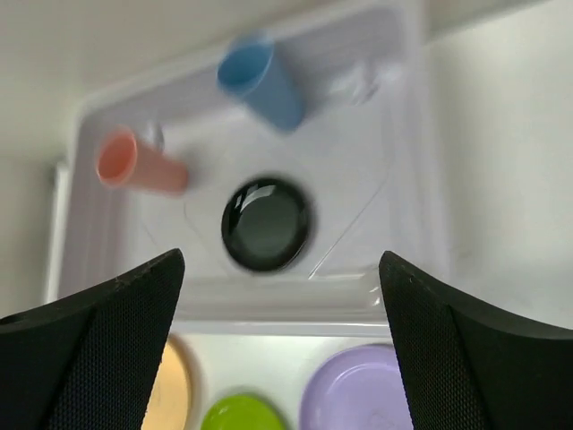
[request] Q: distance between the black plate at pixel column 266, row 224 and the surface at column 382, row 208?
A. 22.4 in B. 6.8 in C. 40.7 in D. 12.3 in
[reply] B.
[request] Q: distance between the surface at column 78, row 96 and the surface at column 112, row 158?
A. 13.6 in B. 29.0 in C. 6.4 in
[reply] C.
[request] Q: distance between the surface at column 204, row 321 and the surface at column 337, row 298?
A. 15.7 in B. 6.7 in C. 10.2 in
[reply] B.
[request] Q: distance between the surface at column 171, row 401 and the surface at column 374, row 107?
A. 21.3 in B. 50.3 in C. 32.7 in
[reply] A.
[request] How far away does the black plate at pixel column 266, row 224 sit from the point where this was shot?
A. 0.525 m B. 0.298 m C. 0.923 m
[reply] A.
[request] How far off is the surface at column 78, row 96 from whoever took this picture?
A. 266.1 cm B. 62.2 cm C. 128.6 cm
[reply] B.
